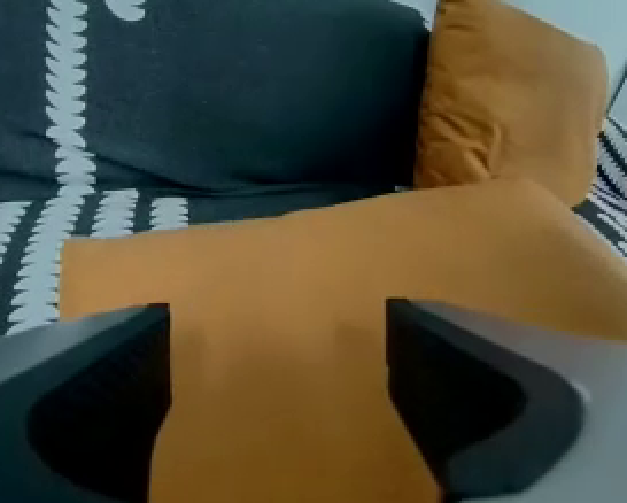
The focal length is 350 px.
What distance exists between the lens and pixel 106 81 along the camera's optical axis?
1.033ft

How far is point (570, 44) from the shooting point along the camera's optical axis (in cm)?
42.8

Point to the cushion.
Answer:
[345,269]

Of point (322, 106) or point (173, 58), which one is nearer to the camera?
point (173, 58)

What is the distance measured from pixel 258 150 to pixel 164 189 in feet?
0.447

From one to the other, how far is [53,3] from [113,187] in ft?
0.761

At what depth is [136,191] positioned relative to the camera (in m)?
0.415

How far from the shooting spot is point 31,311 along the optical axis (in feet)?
0.865

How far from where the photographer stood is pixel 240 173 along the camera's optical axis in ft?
1.498

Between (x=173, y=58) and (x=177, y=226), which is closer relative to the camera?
(x=173, y=58)

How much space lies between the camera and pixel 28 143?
1.022 ft

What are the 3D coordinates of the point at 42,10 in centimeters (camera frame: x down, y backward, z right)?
(-23.5, -24.4, -29.2)

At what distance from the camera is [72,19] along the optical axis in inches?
10.37

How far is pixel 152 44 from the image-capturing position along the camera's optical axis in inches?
12.39

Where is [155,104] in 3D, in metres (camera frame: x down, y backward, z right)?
(-0.163, -0.353, -0.186)

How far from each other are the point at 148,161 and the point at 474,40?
44.7 centimetres

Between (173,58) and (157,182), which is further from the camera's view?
(157,182)

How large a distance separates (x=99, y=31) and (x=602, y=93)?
2.751ft

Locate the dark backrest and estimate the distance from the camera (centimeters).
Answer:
(161, 79), 34.0 centimeters
